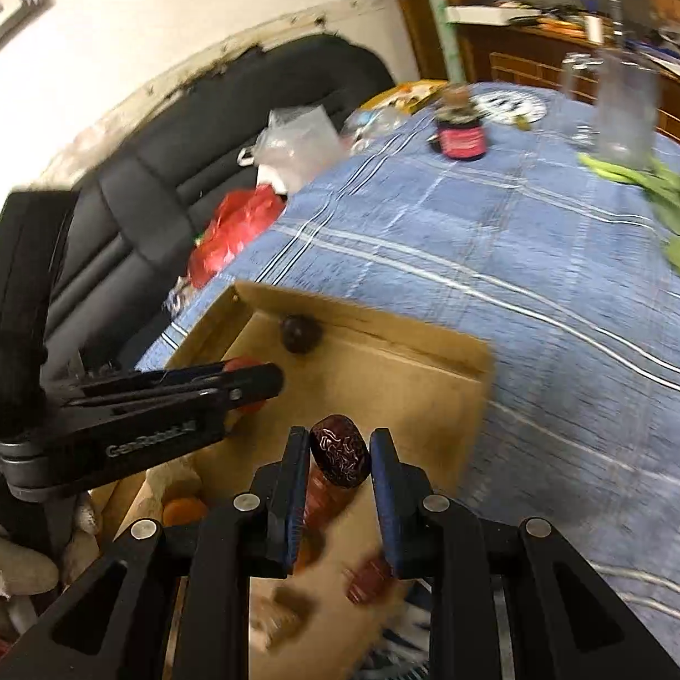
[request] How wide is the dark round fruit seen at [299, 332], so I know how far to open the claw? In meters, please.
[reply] 0.029 meters
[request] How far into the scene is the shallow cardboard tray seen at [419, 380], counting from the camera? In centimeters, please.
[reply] 20.9 centimeters
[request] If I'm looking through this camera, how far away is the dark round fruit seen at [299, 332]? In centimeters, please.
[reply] 23.4 centimeters
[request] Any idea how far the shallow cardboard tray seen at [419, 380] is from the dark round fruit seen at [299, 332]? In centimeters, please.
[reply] 8.7 centimeters
